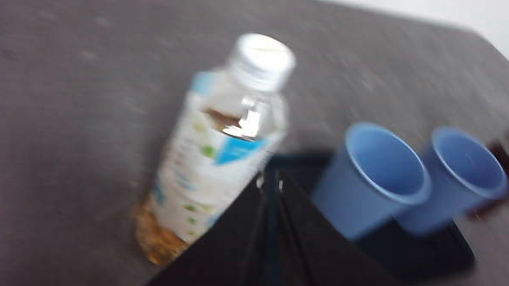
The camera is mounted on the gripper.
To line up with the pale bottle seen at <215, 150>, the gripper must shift left.
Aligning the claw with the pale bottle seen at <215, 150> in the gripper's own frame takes 0.033 metres to the left and 0.042 metres down.
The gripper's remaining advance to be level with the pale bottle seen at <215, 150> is 0.095 metres.
